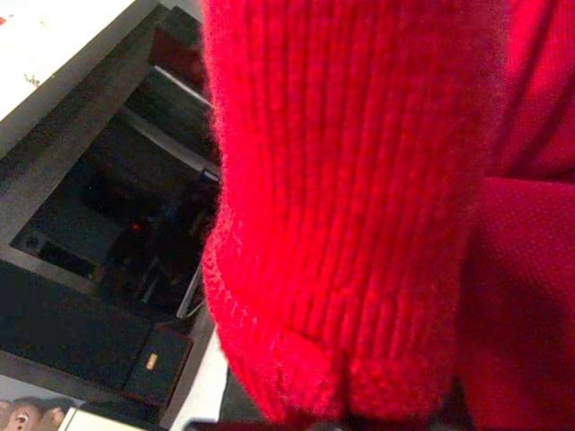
Prompt: How far into the scene is point (427, 27), counting from the camera?
[a] 2.7 inches
[b] 1.3 inches
Response: [a]

Prompt: In this picture, how far from the camera is point (453, 85)?
[a] 2.8 inches
[b] 1.4 inches
[c] 5.7 inches
Response: [a]

Prompt: How far back from the lens is point (380, 57)?
[a] 4.8 inches
[b] 2.7 inches
Response: [b]

